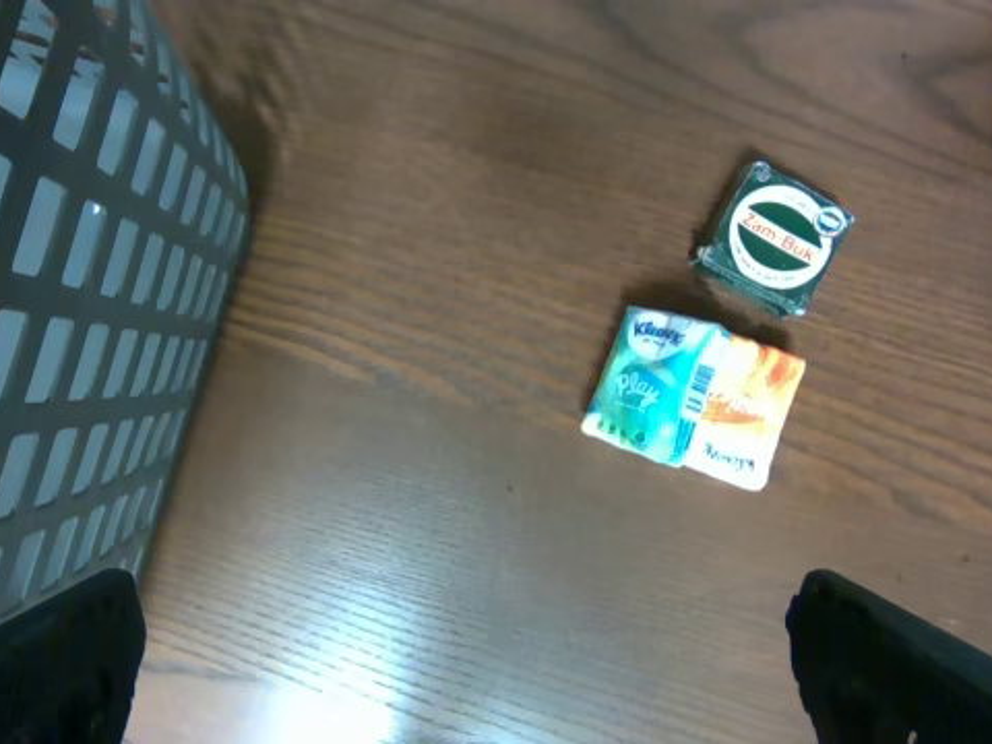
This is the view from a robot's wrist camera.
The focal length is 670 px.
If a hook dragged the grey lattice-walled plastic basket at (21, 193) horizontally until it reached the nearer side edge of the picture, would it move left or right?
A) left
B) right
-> A)
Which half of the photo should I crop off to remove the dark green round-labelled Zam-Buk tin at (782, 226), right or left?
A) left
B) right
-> B)
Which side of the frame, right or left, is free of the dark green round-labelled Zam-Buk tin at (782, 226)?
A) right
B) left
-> B)
